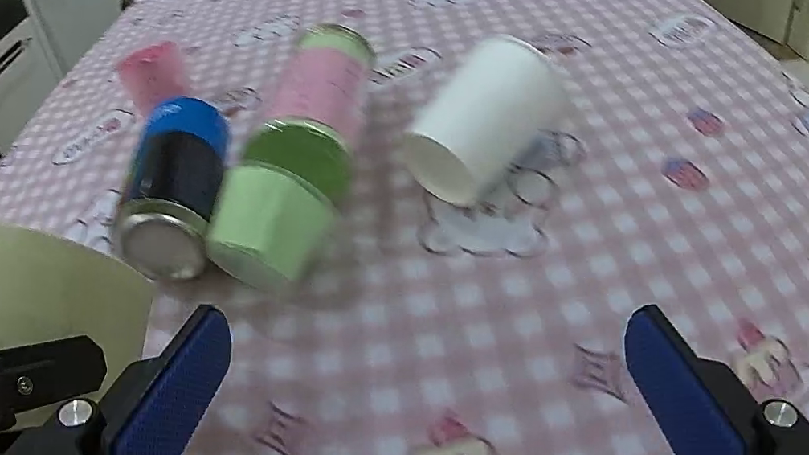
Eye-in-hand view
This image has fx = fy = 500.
> What gripper opening do I need for the white cup at (505, 92) in m?
Best guess: 0.059 metres.
> Say which is more distant from the camera: the pink cup at (153, 74) or the blue can.
The pink cup is further away.
> Give an estimate of the overall length of the white cup at (505, 92). Use m.
Somewhere around 0.107 metres.
